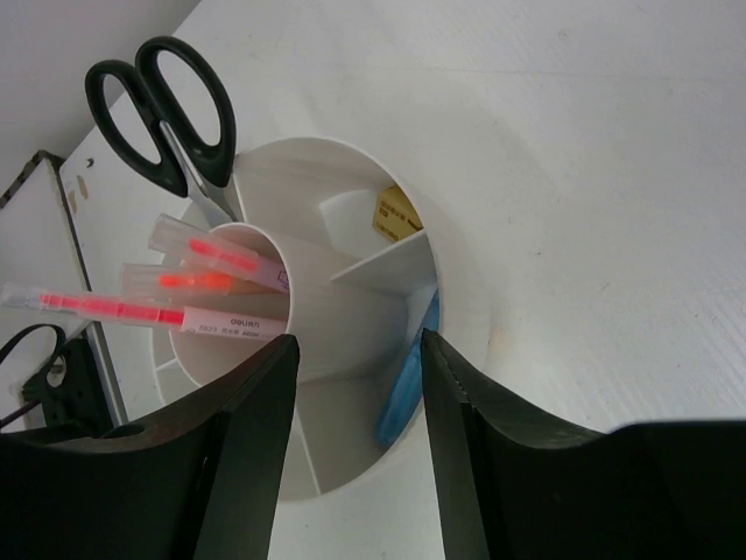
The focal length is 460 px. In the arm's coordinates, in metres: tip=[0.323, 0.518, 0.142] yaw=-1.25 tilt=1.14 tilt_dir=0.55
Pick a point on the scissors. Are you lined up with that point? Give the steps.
Scissors: at (203, 181)
Where the gripper would land, going straight down: (457, 356)
Error right in the picture ≈ -0.082 m
Error up in the picture ≈ 0.077 m
Picture right, in the arm's axes = (cos(yaw), sin(yaw)) = (cos(-1.25), sin(-1.25)) = (0.315, -0.949)
Picture up, in the arm's axes = (-sin(yaw), cos(yaw)) = (0.949, 0.315)
Move = error right * picture right + error up * picture up = -0.082 * (0.315, -0.949) + 0.077 * (0.949, 0.315) = (0.047, 0.102) m
Target = tip + move = (0.323, 0.518) + (0.047, 0.102) = (0.370, 0.620) m
Length of the move = sqrt(0.047^2 + 0.102^2) = 0.112 m
Lined up (within 0.02 m)? 0.112 >= 0.02, so no
